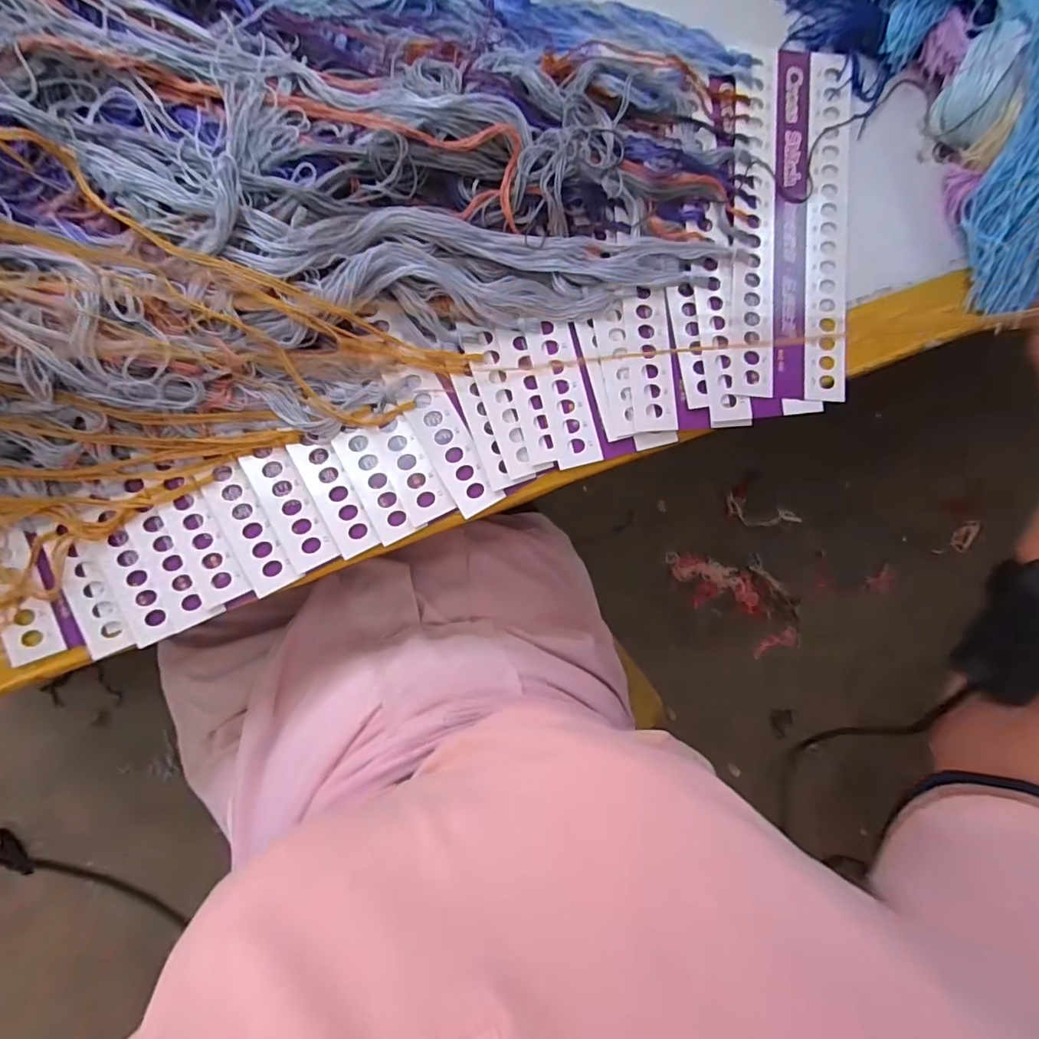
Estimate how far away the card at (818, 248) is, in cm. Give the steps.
Endpoints: (814, 53), (807, 402)
Actual span ≈ 24.4 cm
Span in the image = sqrt((814 - 807)^2 + (402 - 53)^2) = 349 px
Focal length ≈ 520 px
Depth = focal length * actual span / span in the image = 520 * 24.4 / 349 = 36.4 cm
